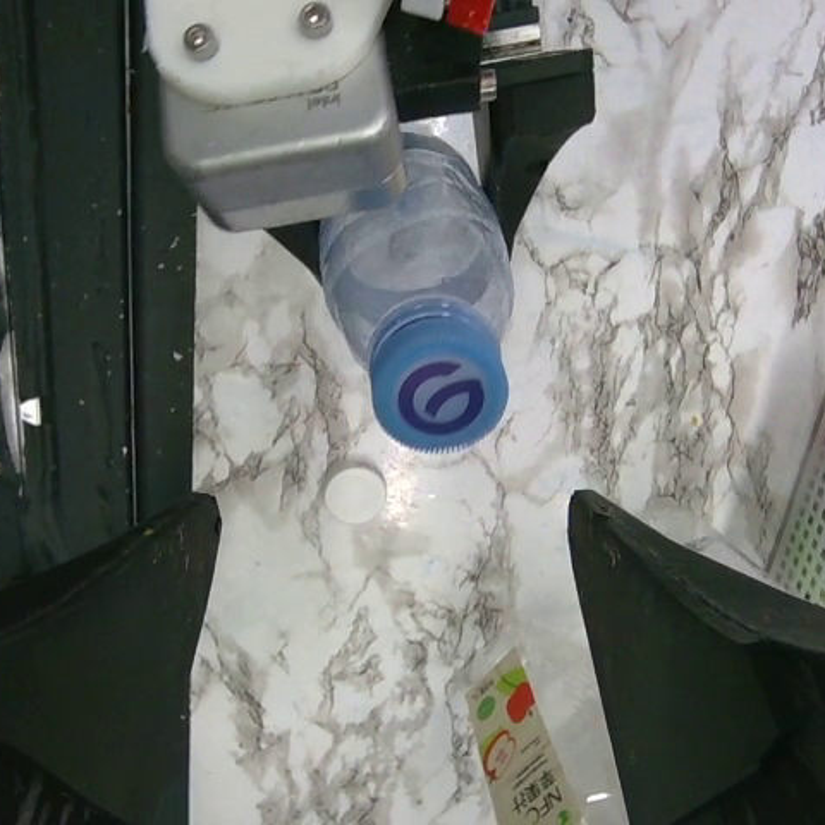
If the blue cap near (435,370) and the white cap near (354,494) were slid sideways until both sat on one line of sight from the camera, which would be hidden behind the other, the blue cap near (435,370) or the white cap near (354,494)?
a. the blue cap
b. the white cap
b
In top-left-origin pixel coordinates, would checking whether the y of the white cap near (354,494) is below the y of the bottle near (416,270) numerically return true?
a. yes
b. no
b
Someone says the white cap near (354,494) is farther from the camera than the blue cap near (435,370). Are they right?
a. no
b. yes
b
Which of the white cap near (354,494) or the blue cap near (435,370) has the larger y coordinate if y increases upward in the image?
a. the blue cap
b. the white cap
a
